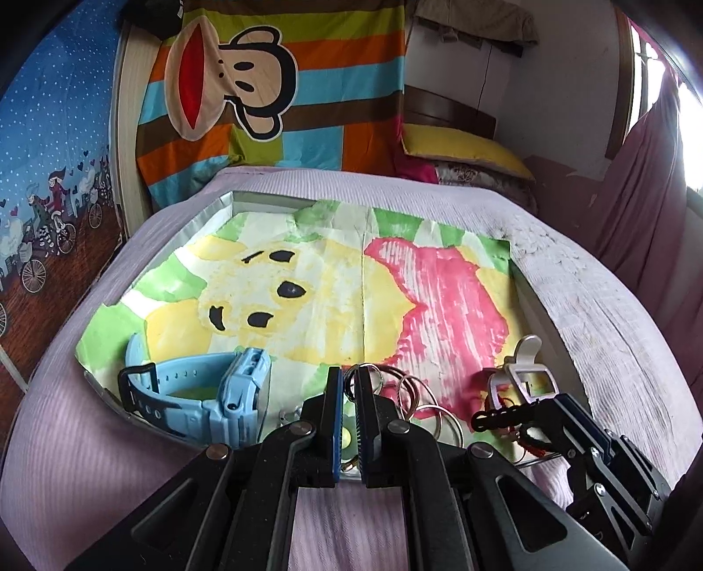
<question>Tell me which of pixel (143, 254) and pixel (511, 106) is more distant from the lens.
1: pixel (143, 254)
2: pixel (511, 106)</question>
<answer>2</answer>
<question>Tell me which of pixel (224, 242) and pixel (169, 438) is more distant from the lens.
1: pixel (224, 242)
2: pixel (169, 438)</question>
<answer>1</answer>
<question>Tell me which of pixel (356, 164) and pixel (280, 431) is more distant from the lens.
1: pixel (280, 431)
2: pixel (356, 164)</question>
<answer>2</answer>
